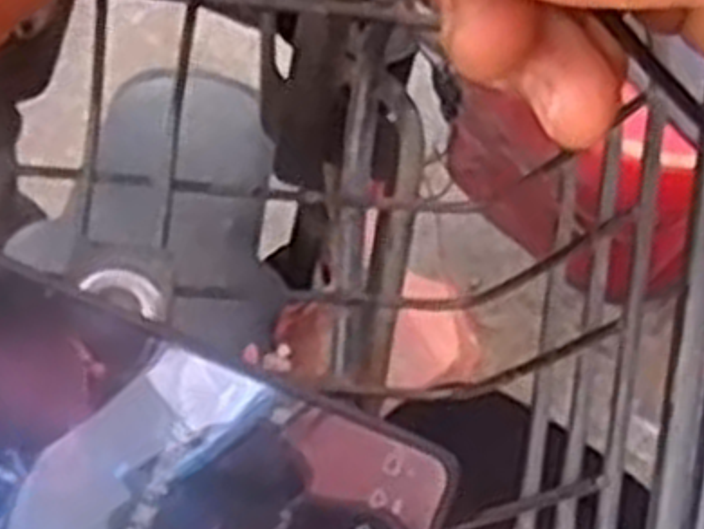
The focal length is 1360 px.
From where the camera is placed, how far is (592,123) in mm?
247

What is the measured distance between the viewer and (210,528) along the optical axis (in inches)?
14.19

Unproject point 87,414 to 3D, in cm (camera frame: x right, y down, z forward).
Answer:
(-6.8, 3.9, 36.2)

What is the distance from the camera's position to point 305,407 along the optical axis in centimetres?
37.1

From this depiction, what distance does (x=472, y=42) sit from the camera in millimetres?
237

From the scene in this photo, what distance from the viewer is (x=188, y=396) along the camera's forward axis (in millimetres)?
366

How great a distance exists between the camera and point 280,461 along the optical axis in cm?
36.6

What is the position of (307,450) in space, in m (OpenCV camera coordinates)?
(-0.012, 0.050, 0.368)

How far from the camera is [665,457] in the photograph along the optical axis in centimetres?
29.4

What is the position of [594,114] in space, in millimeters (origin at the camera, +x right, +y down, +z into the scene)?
(44, -27, 247)

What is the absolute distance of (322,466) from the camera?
36.8 centimetres

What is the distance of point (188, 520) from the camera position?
1.182 feet
